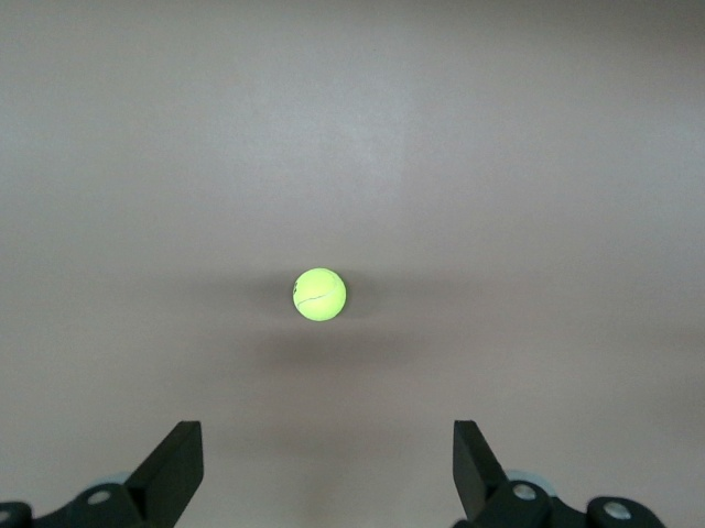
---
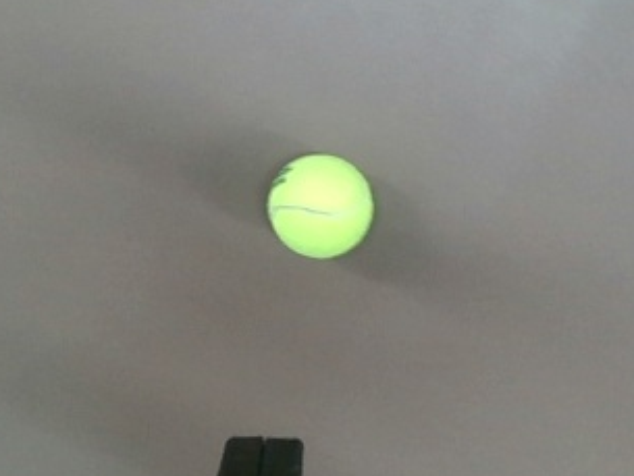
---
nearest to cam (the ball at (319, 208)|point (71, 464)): ball at (319, 208)
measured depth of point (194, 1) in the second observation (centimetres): 50.3
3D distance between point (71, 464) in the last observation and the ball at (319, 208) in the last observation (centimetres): 28.0
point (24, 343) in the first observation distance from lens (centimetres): 55.2
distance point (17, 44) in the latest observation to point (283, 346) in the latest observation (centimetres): 26.8
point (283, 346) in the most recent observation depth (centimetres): 56.0
